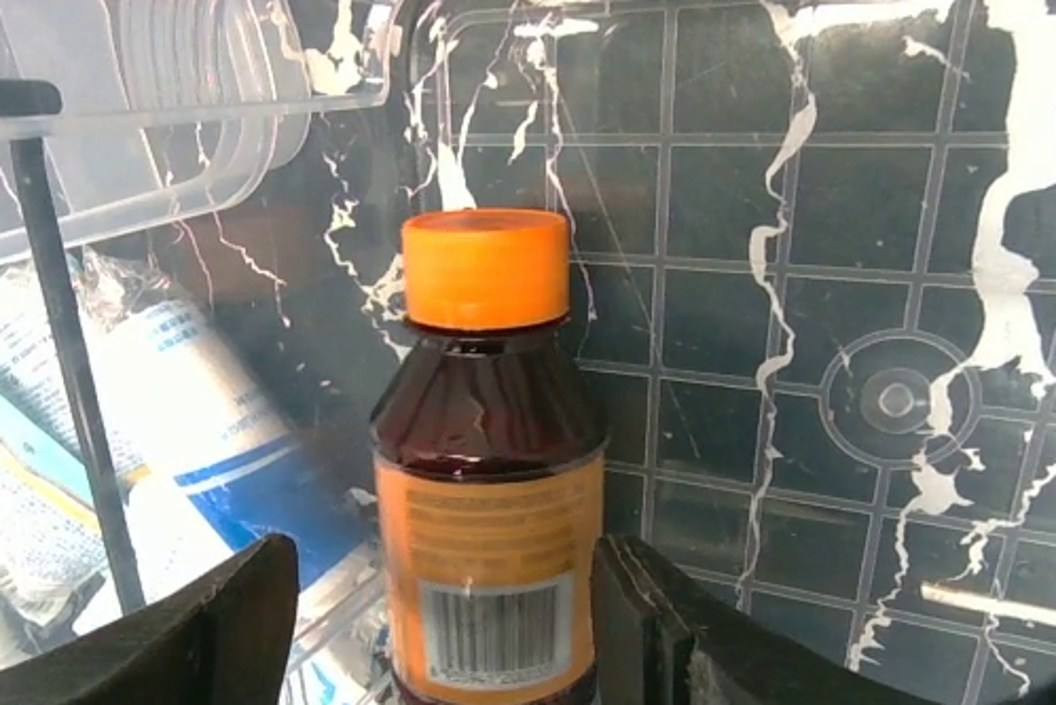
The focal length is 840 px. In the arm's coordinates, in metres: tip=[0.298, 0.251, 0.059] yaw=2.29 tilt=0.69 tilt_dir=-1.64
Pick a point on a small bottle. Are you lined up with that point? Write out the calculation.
Small bottle: pixel (489, 422)
Spot straight below the gripper: (443, 550)
Offset right in the image ≈ 0.007 m
Offset up in the image ≈ 0.025 m
Image right, in the arm's axes = (cos(yaw), sin(yaw)) = (cos(2.29), sin(2.29)) = (-0.659, 0.752)
Image up, in the arm's axes = (-sin(yaw), cos(yaw)) = (-0.752, -0.659)
Move = offset right * image right + offset up * image up = 0.007 * (-0.659, 0.752) + 0.025 * (-0.752, -0.659) = (-0.023, -0.011) m
Goal = tip + move = (0.298, 0.251) + (-0.023, -0.011) = (0.275, 0.240) m
Distance to move = sqrt((-0.023)^2 + (-0.011)^2) = 0.025 m
Lined up (within 0.02 m)? 0.025 >= 0.02, so no
